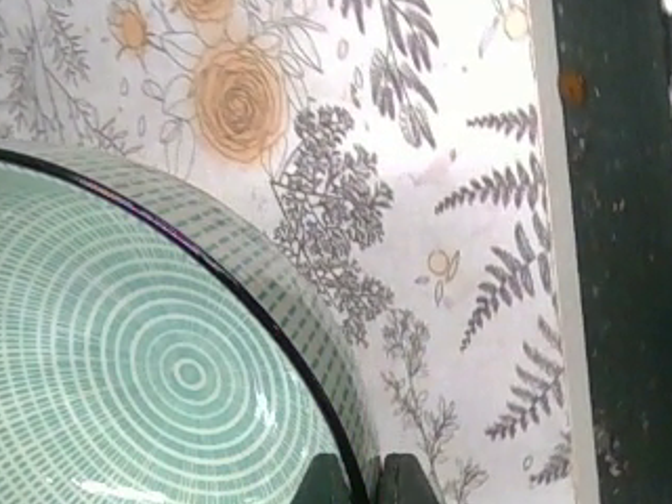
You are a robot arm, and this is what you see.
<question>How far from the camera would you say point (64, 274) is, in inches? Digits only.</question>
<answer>6.7</answer>
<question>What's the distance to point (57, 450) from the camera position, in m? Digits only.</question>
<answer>0.181</answer>
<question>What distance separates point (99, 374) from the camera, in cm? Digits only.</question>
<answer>18.0</answer>
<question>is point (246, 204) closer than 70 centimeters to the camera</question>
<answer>yes</answer>
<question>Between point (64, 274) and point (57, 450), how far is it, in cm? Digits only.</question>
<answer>3.8</answer>
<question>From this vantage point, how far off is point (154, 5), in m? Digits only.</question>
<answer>0.327</answer>
